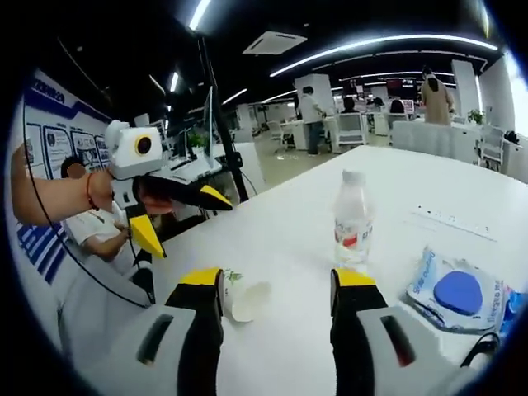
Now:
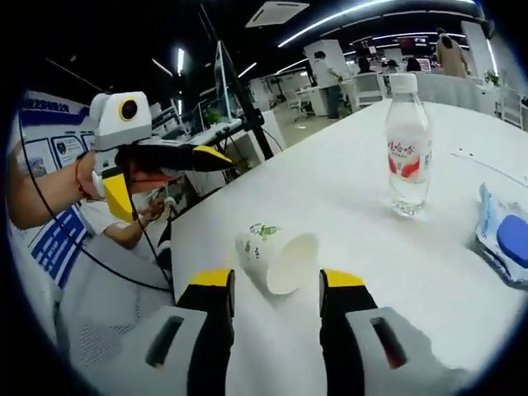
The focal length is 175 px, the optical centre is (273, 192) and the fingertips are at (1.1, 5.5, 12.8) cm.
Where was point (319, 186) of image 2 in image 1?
[281, 238]
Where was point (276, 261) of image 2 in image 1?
[240, 300]
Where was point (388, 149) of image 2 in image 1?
[335, 224]
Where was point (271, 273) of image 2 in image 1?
[235, 307]
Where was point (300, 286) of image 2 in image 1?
[257, 317]
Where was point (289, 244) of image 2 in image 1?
[249, 289]
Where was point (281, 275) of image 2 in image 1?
[243, 309]
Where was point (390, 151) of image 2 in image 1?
[335, 226]
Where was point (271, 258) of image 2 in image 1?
[236, 297]
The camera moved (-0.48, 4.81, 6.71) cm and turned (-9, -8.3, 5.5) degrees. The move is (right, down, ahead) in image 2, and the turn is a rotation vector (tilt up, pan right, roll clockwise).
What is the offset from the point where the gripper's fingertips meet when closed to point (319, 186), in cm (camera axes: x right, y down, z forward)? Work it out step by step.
Same point in image 1: (281, 238)
Lens distortion: too large to triangulate
Depth ≈ 31.7 cm
Right of the camera ≈ 8.6 cm
Down from the camera ≈ -1.2 cm
From the fingertips = (right, down, depth) − fingertips = (8.6, -1.2, 31.7) − (1.1, 5.5, 12.8) = (7.5, -6.7, 18.9) cm
Between the fingers? no
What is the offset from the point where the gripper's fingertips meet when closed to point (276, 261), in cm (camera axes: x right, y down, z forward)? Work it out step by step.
Same point in image 1: (240, 300)
Lens distortion: too large to triangulate
Depth ≈ 14.7 cm
Right of the camera ≈ 0.3 cm
Down from the camera ≈ 6.2 cm
From the fingertips = (right, down, depth) − fingertips = (0.3, 6.2, 14.7) − (1.1, 5.5, 12.8) = (-0.8, 0.7, 1.9) cm
Between the fingers? no
